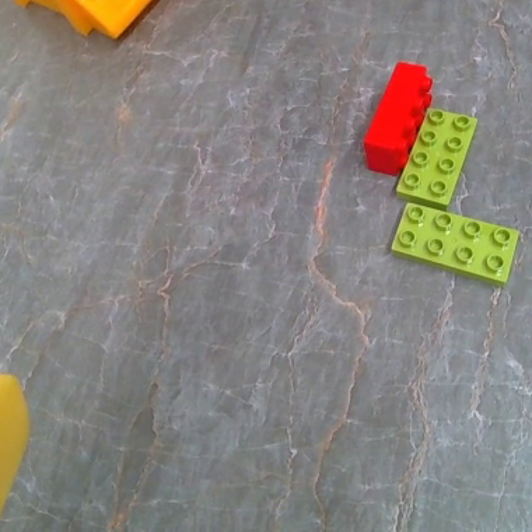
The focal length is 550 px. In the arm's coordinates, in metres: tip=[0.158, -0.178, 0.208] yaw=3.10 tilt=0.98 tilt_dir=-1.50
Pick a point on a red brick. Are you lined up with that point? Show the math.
Red brick: at (398, 116)
Going straight down, the gripper lands at: (374, 469)
Offset right in the image: about 0.031 m
Offset up in the image: about 0.186 m
Image right, in the arm's axes = (cos(yaw), sin(yaw)) = (cos(3.10), sin(3.10)) = (-0.999, 0.042)
Image up, in the arm's axes = (-sin(yaw), cos(yaw)) = (-0.042, -0.999)
Move = offset right * image right + offset up * image up = 0.031 * (-0.999, 0.042) + 0.186 * (-0.042, -0.999) = (-0.039, -0.185) m
Target = tip + move = (0.158, -0.178) + (-0.039, -0.185) = (0.119, -0.363) m
Length of the move = sqrt((-0.039)^2 + (-0.185)^2) = 0.189 m
Lined up (within 0.02 m)? 0.189 >= 0.02, so no
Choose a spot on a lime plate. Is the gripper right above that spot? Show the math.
Lime plate: at (437, 156)
Going straight down, the gripper lands at: (374, 469)
Offset right in the image: about 0.052 m
Offset up in the image: about 0.169 m
Image right, in the arm's axes = (cos(yaw), sin(yaw)) = (cos(3.10), sin(3.10)) = (-0.999, 0.042)
Image up, in the arm's axes = (-sin(yaw), cos(yaw)) = (-0.042, -0.999)
Move = offset right * image right + offset up * image up = 0.052 * (-0.999, 0.042) + 0.169 * (-0.042, -0.999) = (-0.059, -0.167) m
Target = tip + move = (0.158, -0.178) + (-0.059, -0.167) = (0.099, -0.345) m
Length of the move = sqrt((-0.059)^2 + (-0.167)^2) = 0.177 m
Lined up (within 0.02 m)? 0.177 >= 0.02, so no
